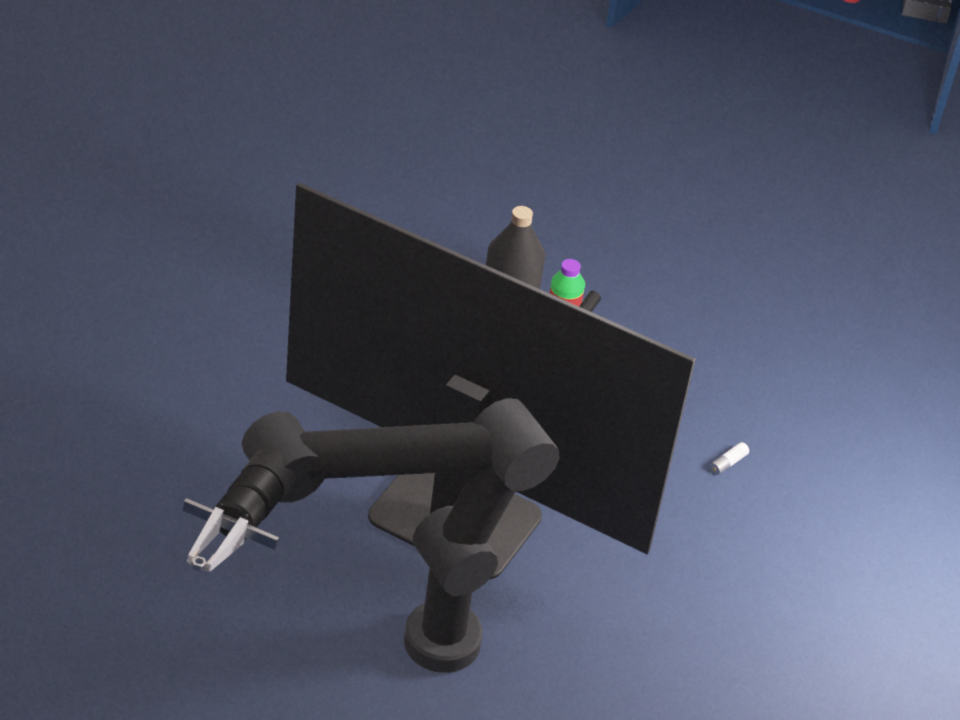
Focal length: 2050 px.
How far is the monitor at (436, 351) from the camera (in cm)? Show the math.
True size ≈ 59.7 cm
Edges: (291, 287), (671, 456)
Size in the image = sqrt((671 - 291)^2 + (456 - 287)^2) = 416 px
Depth = focal length * true size / size in the image = 2050 * 59.7 / 416 = 294.2 cm
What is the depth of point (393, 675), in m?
2.79
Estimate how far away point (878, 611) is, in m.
2.97
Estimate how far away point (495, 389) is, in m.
2.81
